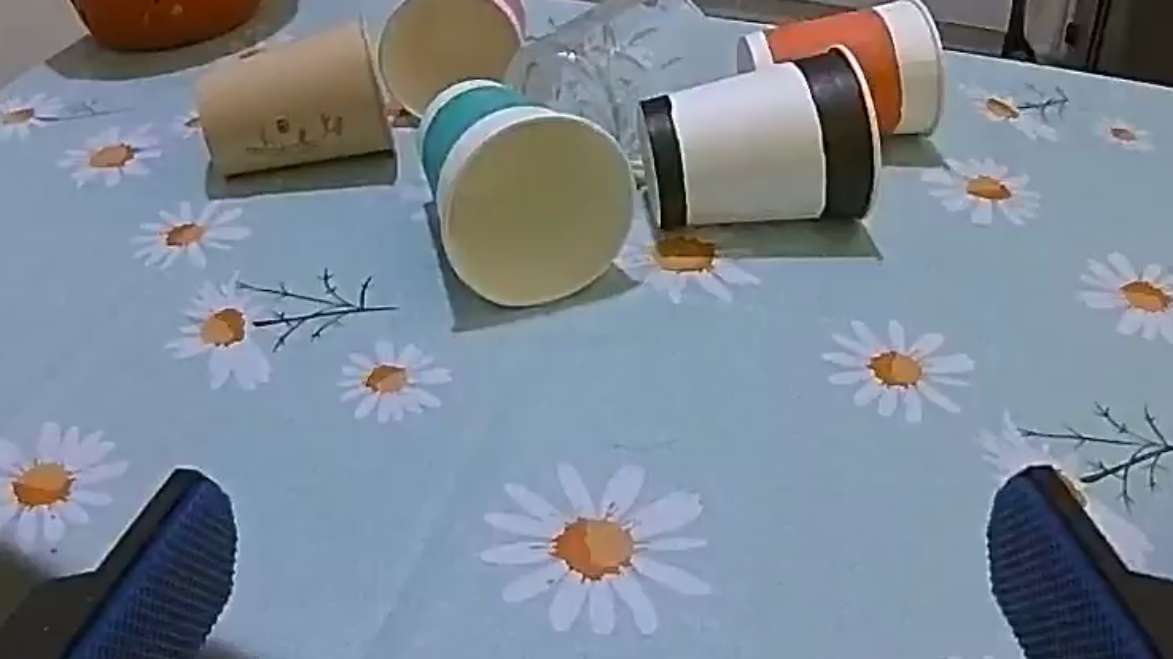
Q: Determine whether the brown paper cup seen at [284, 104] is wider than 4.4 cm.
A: yes
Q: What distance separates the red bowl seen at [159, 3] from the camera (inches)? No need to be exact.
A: Maybe 22 in.
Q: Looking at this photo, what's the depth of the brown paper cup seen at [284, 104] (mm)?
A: Close to 428 mm.
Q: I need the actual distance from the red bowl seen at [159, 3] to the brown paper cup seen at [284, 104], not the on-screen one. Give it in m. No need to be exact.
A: About 0.20 m apart.
